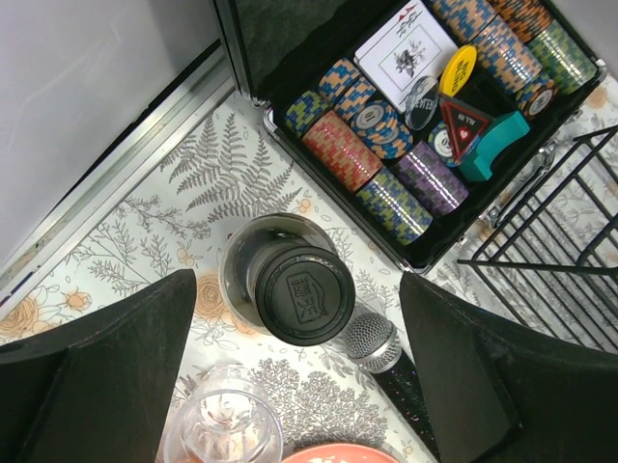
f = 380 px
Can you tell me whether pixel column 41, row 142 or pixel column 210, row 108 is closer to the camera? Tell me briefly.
The closer one is pixel column 41, row 142.
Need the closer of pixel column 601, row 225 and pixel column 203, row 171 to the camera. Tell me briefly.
Pixel column 203, row 171 is closer to the camera.
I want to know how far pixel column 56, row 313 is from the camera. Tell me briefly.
Estimated at 33.3 cm.
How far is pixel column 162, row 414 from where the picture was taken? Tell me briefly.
It's 11.6 cm away.
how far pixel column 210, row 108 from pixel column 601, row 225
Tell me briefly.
About 43.8 cm.
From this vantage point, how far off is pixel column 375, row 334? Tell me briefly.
It's about 33.1 cm away.
